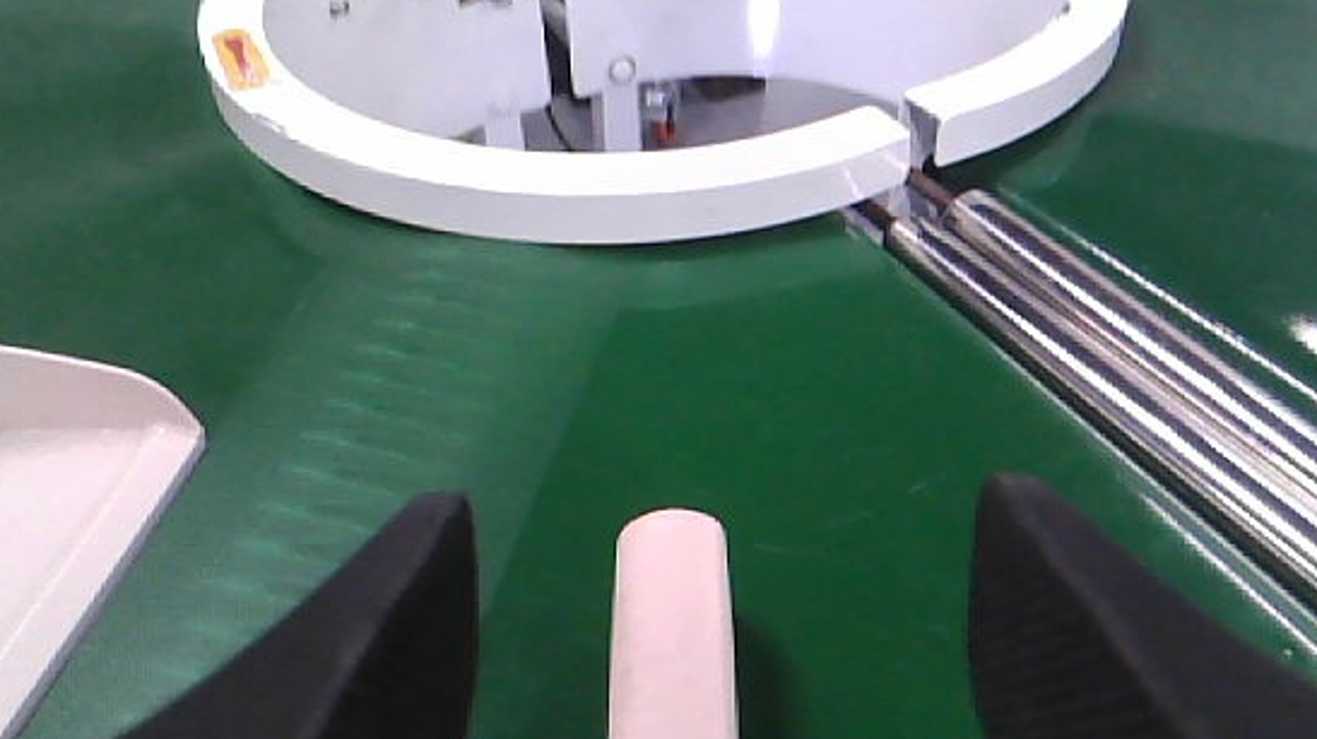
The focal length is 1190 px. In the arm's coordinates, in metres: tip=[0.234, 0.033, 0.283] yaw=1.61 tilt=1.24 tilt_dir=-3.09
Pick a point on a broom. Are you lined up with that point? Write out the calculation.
Broom: pixel (672, 701)
Where the gripper would land, going straight down: below the image
Offset right in the image ≈ -0.012 m
Offset up in the image ≈ 0.119 m
Image right, in the arm's axes = (cos(yaw), sin(yaw)) = (cos(1.61), sin(1.61)) = (-0.039, 0.999)
Image up, in the arm's axes = (-sin(yaw), cos(yaw)) = (-0.999, -0.039)
Move = offset right × image right + offset up × image up = -0.012 × (-0.039, 0.999) + 0.119 × (-0.999, -0.039) = (-0.118, -0.017) m
Target = tip + move = (0.234, 0.033) + (-0.118, -0.017) = (0.116, 0.016) m
Length of the move = √((-0.118)² + (-0.017)²) = 0.119 m
Lined up (within 0.02 m)? 0.119 ≥ 0.02, so no
